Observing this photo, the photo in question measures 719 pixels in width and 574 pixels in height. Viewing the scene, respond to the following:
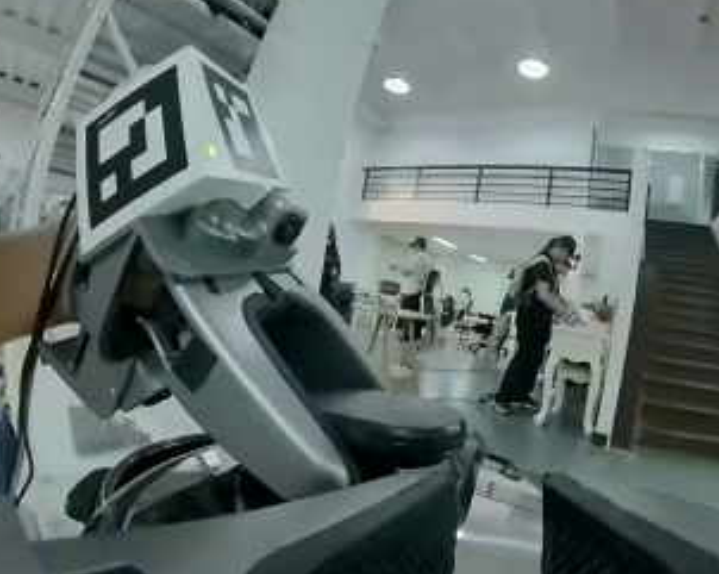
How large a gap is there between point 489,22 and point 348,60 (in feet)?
20.832

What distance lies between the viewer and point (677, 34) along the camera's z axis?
12.253 ft

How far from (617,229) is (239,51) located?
6.141 m

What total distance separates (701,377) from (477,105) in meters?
6.789

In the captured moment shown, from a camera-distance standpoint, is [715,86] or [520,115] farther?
[520,115]

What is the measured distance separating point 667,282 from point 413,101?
21.607 feet

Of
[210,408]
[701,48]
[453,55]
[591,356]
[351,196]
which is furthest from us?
[351,196]

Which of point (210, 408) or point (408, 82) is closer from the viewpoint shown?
point (210, 408)

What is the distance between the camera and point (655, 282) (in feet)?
5.782

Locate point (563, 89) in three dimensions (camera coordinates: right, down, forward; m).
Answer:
(3.623, -3.963, 5.688)

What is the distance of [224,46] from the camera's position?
3.864 feet

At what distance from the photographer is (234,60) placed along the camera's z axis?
1.280 m

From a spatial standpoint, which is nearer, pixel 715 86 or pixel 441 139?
pixel 715 86

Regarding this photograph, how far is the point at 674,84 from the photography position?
424.5 cm

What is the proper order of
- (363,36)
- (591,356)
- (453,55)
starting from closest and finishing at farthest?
(363,36), (591,356), (453,55)

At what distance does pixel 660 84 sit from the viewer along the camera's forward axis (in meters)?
4.425

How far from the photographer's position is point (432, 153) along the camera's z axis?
7.439 metres

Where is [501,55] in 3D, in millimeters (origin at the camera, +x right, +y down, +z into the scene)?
(2464, -4681, 6112)

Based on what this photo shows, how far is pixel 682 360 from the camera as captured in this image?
213.6 cm

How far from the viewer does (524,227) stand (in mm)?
6061

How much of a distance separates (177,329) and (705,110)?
297.40 inches

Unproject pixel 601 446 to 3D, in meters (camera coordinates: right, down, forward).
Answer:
(1.525, 1.099, 1.880)

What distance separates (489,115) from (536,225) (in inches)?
107.28
